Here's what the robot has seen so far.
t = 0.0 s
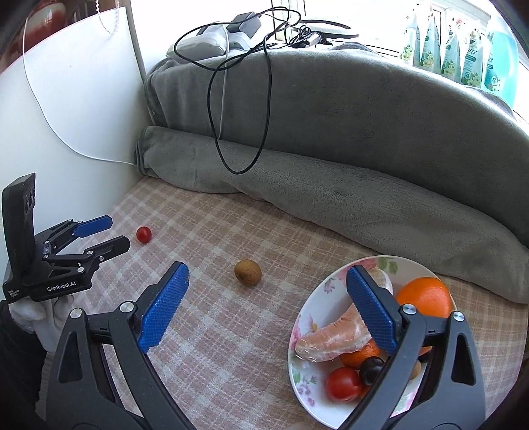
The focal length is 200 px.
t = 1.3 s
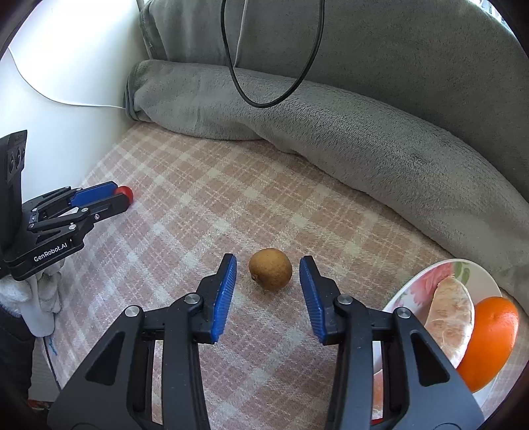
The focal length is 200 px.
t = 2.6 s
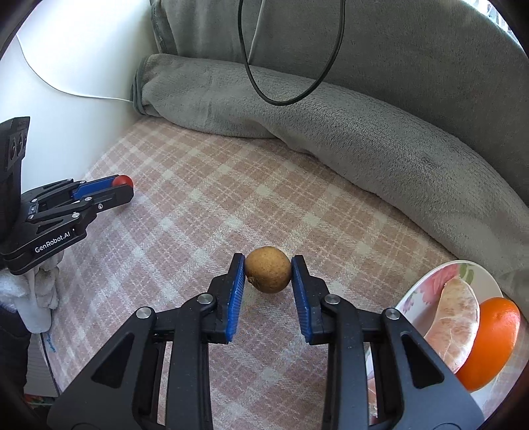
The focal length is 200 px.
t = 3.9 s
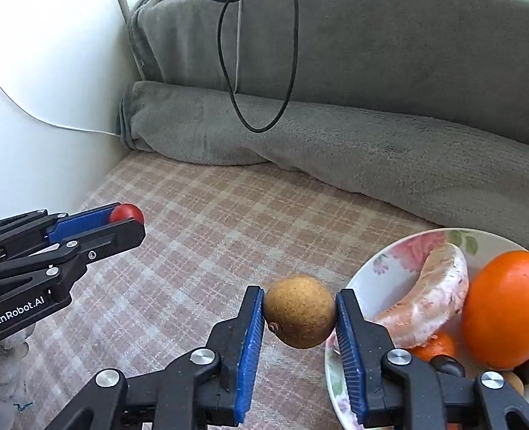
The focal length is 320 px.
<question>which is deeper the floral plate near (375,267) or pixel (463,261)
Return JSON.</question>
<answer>{"value": "floral plate near (375,267)"}</answer>
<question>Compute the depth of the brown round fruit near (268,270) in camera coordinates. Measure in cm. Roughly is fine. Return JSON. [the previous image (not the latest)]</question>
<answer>{"value_cm": 11}</answer>
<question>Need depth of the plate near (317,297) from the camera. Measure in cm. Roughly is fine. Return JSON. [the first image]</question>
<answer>{"value_cm": 17}</answer>
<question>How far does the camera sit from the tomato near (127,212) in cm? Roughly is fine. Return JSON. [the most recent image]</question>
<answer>{"value_cm": 19}</answer>
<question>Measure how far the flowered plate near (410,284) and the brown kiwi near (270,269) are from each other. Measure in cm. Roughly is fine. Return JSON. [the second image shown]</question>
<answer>{"value_cm": 9}</answer>
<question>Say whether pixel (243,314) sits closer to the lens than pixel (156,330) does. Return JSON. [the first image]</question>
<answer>{"value": false}</answer>
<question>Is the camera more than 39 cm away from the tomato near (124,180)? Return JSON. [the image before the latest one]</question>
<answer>{"value": false}</answer>
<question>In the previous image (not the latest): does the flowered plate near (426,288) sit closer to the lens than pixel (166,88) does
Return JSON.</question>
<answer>{"value": true}</answer>
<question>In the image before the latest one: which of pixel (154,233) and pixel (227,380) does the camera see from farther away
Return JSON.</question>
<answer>{"value": "pixel (154,233)"}</answer>
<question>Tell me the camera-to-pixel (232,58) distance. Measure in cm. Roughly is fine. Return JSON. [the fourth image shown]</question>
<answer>{"value_cm": 33}</answer>
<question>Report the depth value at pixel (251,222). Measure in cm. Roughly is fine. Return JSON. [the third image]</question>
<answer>{"value_cm": 16}</answer>
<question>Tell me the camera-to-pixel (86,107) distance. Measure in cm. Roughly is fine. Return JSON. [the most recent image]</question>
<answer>{"value_cm": 40}</answer>
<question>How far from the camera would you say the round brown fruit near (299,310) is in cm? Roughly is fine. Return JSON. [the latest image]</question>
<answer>{"value_cm": 10}</answer>
